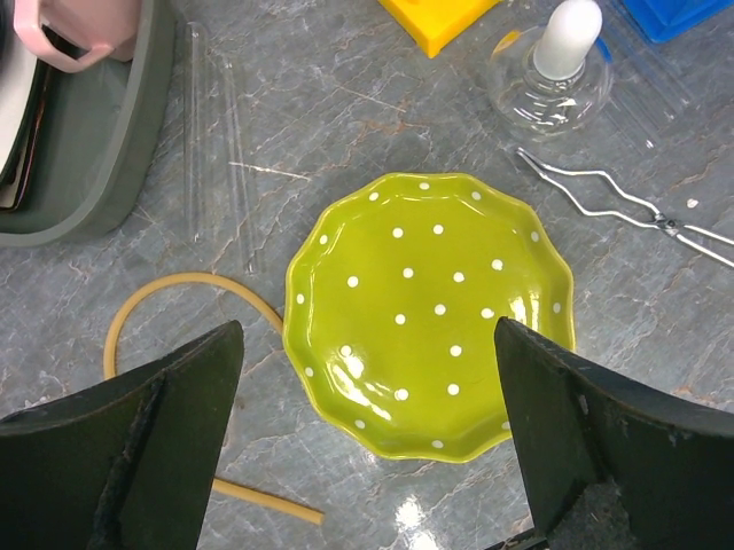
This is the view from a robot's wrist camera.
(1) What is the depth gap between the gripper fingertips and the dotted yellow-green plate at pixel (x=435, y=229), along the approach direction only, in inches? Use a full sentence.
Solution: Along the tool axis, the dotted yellow-green plate at pixel (x=435, y=229) sits beyond the tool tip by 5.8 in.
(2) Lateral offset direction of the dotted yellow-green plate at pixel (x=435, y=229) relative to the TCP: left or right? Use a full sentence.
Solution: Relative to my fingers, the dotted yellow-green plate at pixel (x=435, y=229) is on my right.
